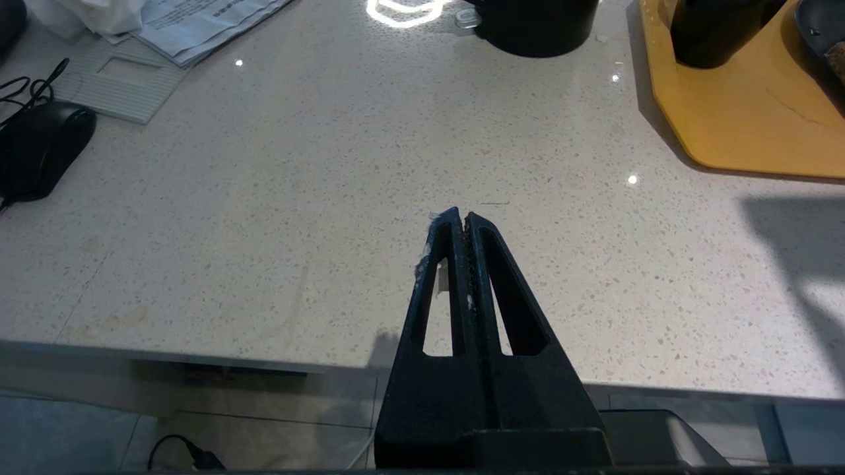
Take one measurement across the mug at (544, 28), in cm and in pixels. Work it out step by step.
True span ~ 12.9 cm
Edges: (475, 28), (591, 28)
Span in the image = 591 - 475 = 116 px
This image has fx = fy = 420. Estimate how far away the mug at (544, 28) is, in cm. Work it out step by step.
Depth = focal length * true span / span in the image = 420 * 12.9 / 116 = 46.7 cm
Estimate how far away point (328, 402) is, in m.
1.160
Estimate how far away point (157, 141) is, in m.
0.434
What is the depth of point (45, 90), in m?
0.472
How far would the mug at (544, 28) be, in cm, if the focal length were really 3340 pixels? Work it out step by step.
Depth = focal length * true span / span in the image = 3340 * 12.9 / 116 = 371.4 cm
